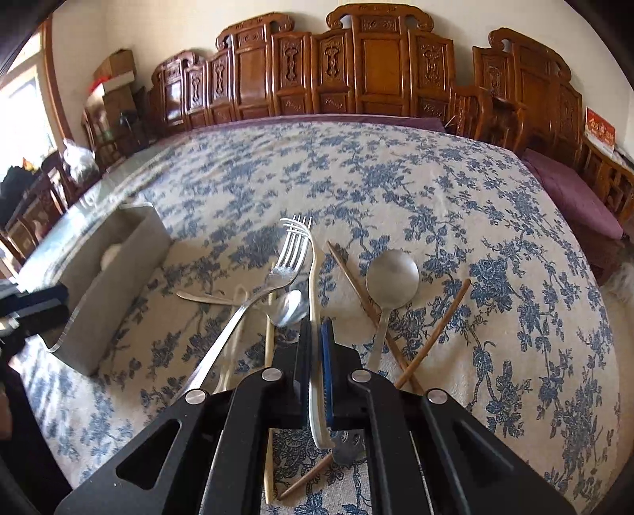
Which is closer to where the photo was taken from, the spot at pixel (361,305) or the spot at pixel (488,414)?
Closer: the spot at pixel (488,414)
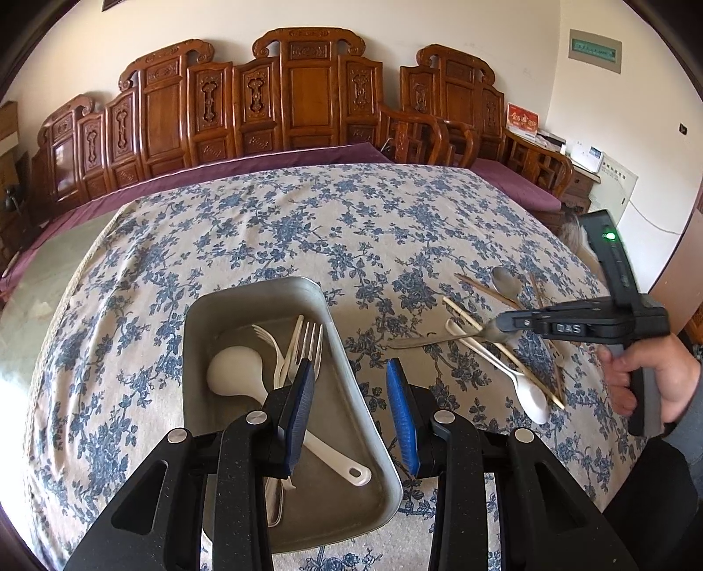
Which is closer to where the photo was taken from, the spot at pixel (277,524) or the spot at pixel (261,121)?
Closer: the spot at pixel (277,524)
